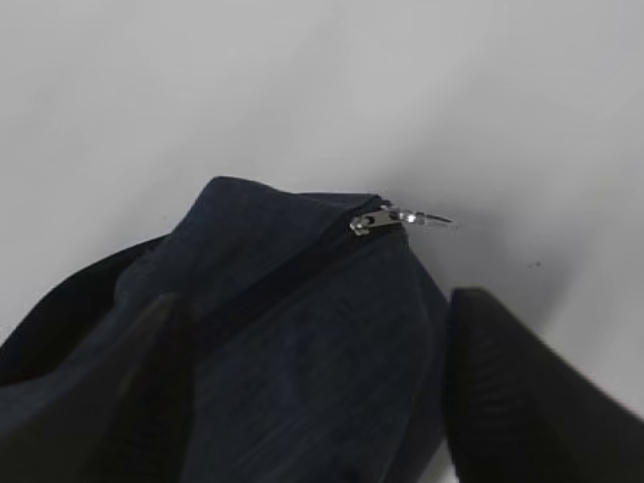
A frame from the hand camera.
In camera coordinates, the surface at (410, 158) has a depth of 40.2 cm.
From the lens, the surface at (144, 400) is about 9.2 cm away.
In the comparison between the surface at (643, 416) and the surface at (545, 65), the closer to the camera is the surface at (643, 416).
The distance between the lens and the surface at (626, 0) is 38.4 cm.
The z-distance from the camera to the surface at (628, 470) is 7.1 cm.
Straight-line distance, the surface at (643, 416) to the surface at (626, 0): 22.1 cm.
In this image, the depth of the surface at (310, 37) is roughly 44.6 cm.
